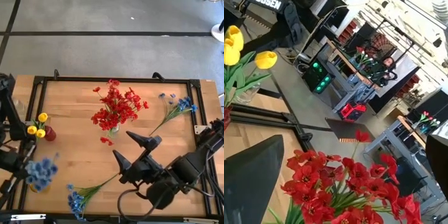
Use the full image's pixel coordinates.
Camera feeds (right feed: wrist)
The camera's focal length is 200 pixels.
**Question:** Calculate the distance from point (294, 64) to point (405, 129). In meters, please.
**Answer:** Approx. 2.456 meters.

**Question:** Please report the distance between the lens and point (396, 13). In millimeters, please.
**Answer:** Approx. 4321 millimeters.

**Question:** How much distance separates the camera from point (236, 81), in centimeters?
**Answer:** Approx. 41.6 centimeters.

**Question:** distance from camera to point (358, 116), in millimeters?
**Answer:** Approx. 4010 millimeters.

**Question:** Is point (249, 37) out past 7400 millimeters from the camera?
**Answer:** No.

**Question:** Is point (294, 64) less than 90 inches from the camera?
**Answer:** No.

